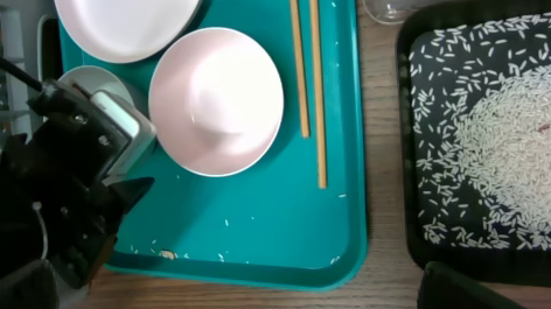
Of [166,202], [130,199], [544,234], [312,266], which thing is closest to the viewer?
[130,199]

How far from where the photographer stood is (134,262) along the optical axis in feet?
1.286

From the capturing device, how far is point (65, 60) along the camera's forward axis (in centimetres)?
38.3

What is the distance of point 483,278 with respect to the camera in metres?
0.294

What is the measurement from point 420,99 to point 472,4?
7.2 centimetres

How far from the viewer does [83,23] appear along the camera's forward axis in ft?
1.220

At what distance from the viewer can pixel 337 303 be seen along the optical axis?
0.343 m

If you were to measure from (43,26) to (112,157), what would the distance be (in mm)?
252

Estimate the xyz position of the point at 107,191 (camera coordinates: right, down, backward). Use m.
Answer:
(-0.115, 0.026, -0.249)

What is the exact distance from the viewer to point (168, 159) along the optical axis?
14.65 inches

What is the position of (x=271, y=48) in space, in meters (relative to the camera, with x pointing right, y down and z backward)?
(-0.004, -0.093, -0.329)

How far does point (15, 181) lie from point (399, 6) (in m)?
0.270

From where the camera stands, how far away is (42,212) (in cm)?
22.1

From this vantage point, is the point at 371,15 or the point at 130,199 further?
the point at 371,15

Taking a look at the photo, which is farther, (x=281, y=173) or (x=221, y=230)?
(x=221, y=230)

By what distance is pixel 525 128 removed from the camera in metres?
0.282

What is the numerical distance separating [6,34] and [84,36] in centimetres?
7.3

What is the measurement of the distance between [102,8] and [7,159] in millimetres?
219

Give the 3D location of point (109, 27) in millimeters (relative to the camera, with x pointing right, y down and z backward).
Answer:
(-171, -131, -370)

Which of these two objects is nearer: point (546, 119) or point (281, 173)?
point (546, 119)

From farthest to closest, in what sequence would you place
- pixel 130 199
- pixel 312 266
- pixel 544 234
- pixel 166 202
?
pixel 166 202, pixel 312 266, pixel 544 234, pixel 130 199

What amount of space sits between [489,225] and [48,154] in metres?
0.314

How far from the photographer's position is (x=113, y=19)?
36.8 cm
